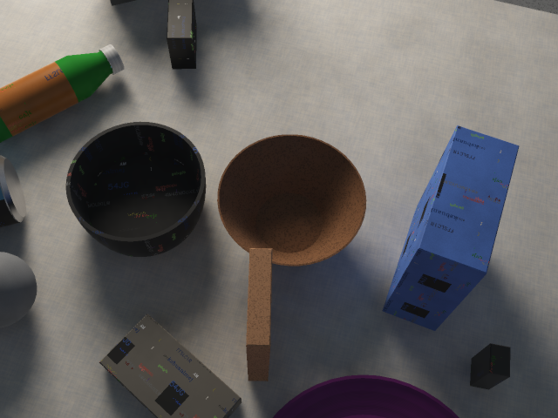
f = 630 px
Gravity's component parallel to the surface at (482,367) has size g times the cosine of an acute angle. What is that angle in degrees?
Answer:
0
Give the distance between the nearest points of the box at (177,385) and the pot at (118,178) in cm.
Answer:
5.9
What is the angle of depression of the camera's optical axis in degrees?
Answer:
63
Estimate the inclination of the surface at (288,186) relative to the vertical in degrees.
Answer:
37
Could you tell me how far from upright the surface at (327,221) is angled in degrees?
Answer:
37
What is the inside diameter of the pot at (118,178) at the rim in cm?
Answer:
12.1
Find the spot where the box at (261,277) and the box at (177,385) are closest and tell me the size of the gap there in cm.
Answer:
1.8
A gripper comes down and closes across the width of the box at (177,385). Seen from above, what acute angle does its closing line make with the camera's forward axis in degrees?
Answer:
40
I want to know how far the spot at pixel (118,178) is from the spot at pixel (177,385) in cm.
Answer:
22.3
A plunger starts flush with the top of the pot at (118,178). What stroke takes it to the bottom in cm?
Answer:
4.7
